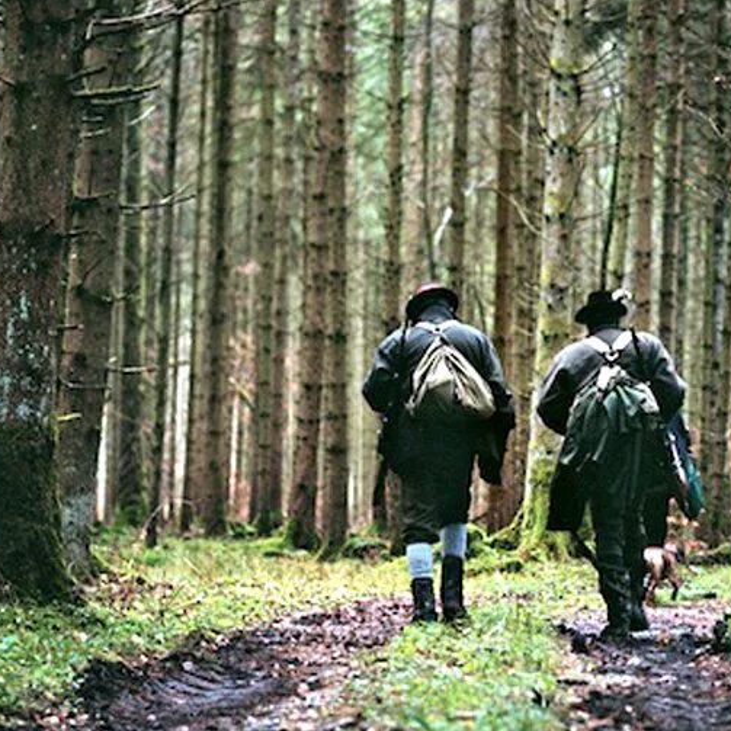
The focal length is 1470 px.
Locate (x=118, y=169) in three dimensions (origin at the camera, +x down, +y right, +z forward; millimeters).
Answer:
(-2060, -2565, 15779)

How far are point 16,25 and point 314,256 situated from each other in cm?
889

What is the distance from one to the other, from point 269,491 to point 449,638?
16.2 metres

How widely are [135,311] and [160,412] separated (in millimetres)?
2658

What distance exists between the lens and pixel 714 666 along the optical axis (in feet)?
30.0

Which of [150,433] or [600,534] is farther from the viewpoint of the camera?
[150,433]

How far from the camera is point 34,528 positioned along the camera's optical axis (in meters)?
10.7

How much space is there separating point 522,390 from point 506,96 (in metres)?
4.42

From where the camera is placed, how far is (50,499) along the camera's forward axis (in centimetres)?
1086

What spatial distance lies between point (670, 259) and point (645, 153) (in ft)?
9.94

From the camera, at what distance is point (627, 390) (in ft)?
35.0

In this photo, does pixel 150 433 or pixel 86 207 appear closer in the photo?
pixel 86 207

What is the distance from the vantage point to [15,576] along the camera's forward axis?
10.6 metres

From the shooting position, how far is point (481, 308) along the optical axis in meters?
25.9

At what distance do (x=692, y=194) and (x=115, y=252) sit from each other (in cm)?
1597

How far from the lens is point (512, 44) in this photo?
22.2 meters

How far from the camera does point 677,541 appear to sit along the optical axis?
22190 millimetres

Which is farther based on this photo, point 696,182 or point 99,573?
point 696,182

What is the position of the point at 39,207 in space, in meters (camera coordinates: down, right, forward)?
(-1.15, -2.33, 10.94)

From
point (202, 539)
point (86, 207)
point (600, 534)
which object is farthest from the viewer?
point (202, 539)

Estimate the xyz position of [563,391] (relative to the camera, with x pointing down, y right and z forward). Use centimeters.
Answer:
(20, 152, 1115)

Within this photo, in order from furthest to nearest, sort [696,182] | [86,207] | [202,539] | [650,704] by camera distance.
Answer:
[696,182] > [202,539] > [86,207] > [650,704]

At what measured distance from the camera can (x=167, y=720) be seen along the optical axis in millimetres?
8022
